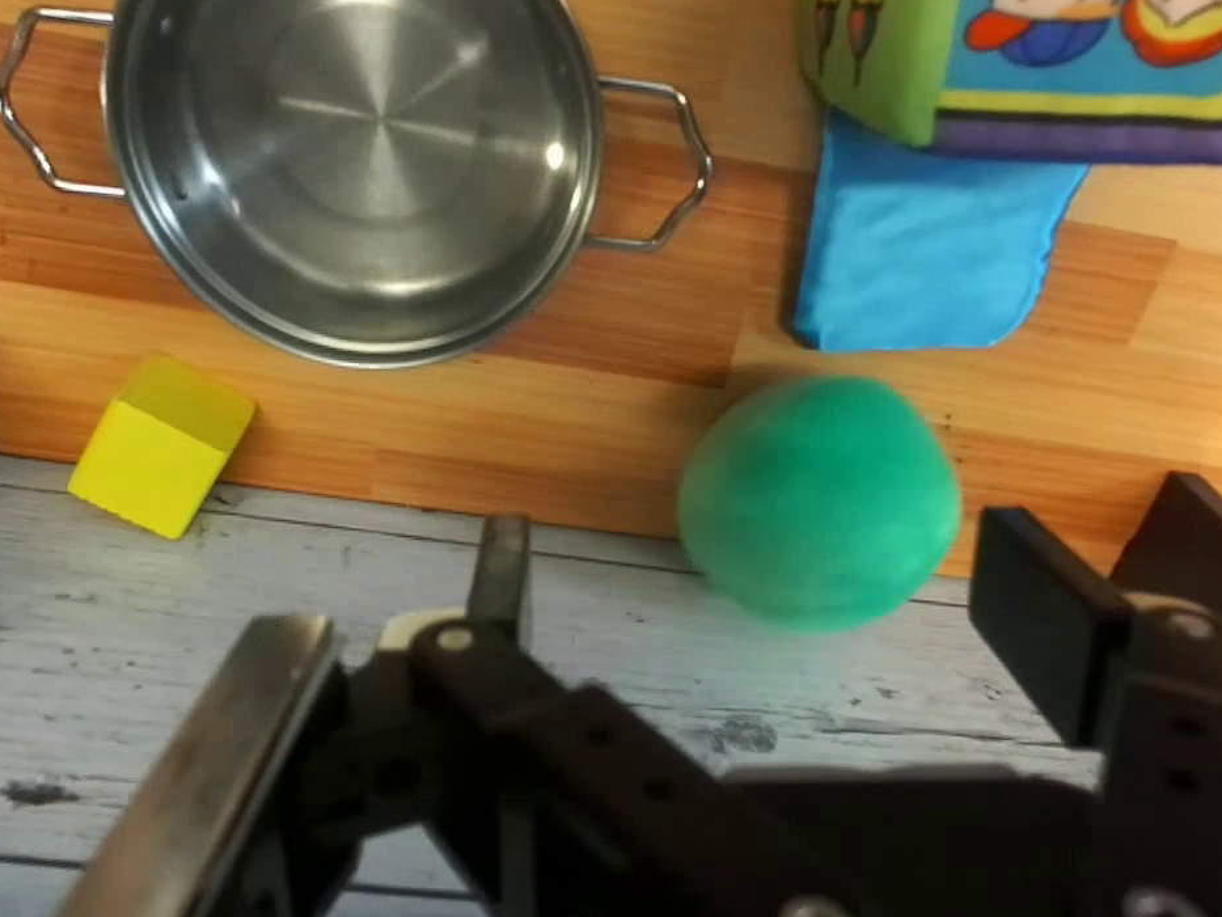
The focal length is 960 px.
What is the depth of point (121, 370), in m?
0.253
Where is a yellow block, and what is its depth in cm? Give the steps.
Pixel: (161, 444)
Edge pixels: (121, 519), (202, 372)
Size in pixels = √((202 - 121)² + (519 - 372)²) = 168 px
Real size ≈ 4.2 cm
Depth = focal length × real size / size in pixels = 960 × 4.2 / 168 = 24.0 cm
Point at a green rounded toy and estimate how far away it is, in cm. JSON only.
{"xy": [821, 506], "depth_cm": 21.9}
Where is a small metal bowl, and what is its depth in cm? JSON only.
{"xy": [362, 157], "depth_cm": 22.3}
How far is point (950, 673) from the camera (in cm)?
24.7
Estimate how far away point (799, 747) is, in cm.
21.5
